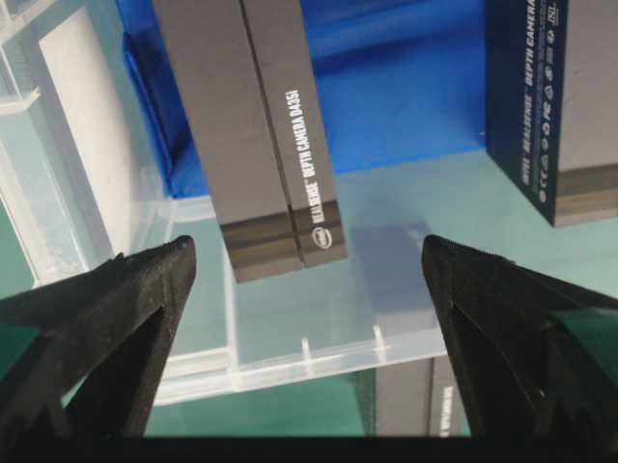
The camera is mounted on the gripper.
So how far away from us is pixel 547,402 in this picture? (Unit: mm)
It's 91 millimetres away.
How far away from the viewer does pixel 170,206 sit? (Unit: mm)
351 millimetres or so.
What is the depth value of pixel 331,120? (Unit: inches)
Around 13.5 inches.
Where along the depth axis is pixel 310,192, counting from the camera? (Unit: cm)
Its depth is about 26.6 centimetres.
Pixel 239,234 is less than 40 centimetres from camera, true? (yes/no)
yes
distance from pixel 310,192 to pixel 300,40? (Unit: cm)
It's about 6.5 centimetres.
